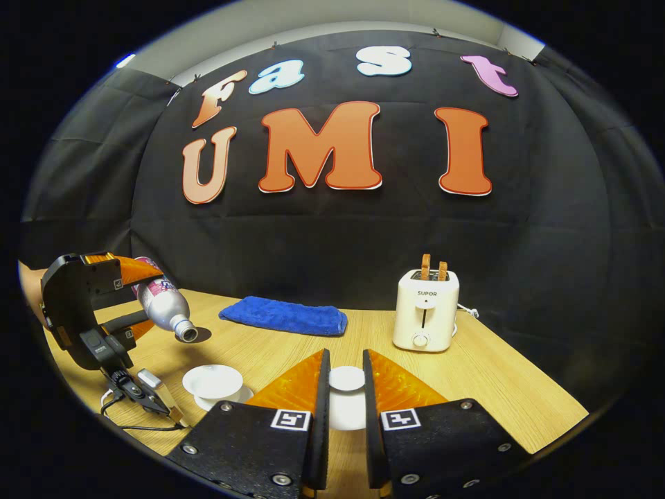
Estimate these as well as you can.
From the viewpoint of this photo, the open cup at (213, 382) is 19.3 cm away.
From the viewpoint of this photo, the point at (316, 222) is 65.5 cm away.
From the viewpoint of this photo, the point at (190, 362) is 32.8 cm away.
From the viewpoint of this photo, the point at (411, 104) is 49.5 cm away.
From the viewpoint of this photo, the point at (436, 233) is 55.8 cm away.
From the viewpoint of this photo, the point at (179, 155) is 79.3 cm away.
